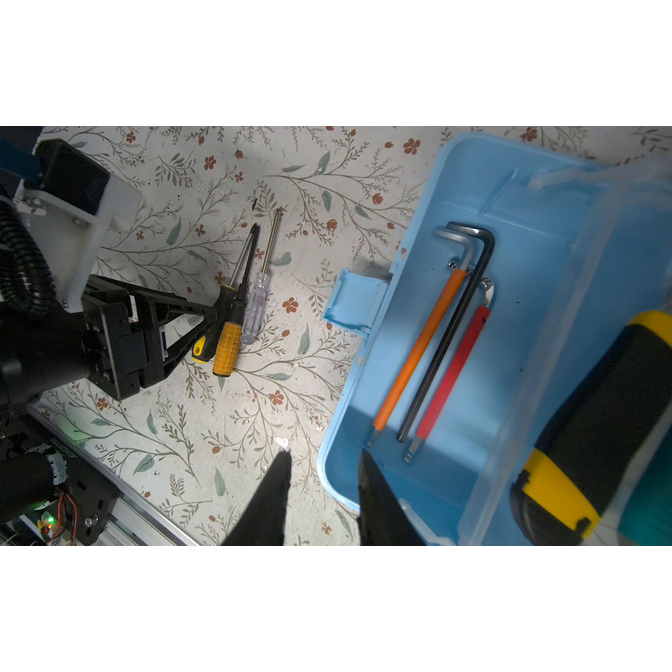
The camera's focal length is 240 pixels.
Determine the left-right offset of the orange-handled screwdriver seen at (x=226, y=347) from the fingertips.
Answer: 100 mm to the left
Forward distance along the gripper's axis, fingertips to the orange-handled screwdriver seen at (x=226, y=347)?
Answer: 155 mm
